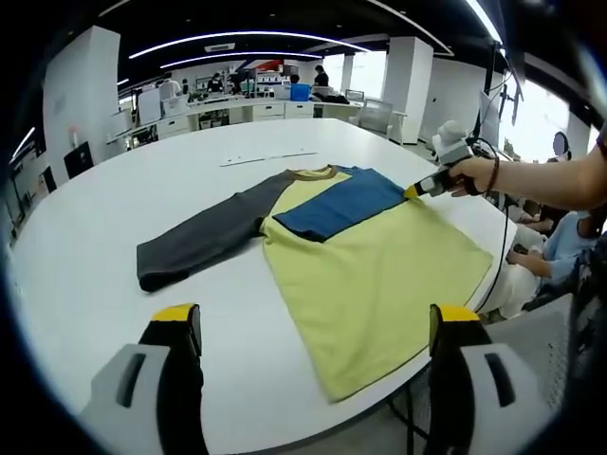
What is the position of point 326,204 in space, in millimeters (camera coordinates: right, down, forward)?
(25, -35, 355)

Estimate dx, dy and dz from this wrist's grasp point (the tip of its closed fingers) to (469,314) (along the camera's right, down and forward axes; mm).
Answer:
(83, -4, -53)

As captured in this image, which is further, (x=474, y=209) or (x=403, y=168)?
(x=403, y=168)

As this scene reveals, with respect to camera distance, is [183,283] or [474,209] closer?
[183,283]

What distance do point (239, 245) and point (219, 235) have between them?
1.43 inches

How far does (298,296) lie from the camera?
216 millimetres

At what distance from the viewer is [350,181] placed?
0.43 metres

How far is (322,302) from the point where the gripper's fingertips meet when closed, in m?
0.10

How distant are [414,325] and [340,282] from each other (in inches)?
4.22

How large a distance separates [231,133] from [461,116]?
4990mm

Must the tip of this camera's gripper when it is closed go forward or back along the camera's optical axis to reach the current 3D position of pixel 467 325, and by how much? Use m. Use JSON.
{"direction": "back", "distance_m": 0.061}

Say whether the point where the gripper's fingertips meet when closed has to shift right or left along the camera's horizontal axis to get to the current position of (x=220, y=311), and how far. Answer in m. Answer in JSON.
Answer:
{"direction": "left", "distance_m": 0.099}

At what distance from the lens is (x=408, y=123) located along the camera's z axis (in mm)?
3663

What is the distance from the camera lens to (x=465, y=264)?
264mm

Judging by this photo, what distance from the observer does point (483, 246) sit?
30.4 cm

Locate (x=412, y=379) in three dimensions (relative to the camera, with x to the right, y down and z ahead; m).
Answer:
(0.101, 0.159, 0.139)

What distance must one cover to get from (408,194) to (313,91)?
3.62m

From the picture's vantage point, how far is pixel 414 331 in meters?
0.18

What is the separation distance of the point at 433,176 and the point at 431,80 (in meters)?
5.49

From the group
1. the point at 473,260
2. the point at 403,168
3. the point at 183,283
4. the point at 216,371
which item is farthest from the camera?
the point at 403,168

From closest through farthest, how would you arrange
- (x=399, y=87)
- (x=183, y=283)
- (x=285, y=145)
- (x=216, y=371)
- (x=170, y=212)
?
1. (x=216, y=371)
2. (x=183, y=283)
3. (x=170, y=212)
4. (x=285, y=145)
5. (x=399, y=87)

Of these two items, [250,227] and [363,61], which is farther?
[363,61]

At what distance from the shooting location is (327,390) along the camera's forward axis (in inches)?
5.36

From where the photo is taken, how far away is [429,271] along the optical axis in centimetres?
25.4

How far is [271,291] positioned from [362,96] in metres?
4.88

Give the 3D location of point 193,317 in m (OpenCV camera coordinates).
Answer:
(-0.060, 0.047, 0.080)

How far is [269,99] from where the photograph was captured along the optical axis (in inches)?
94.71
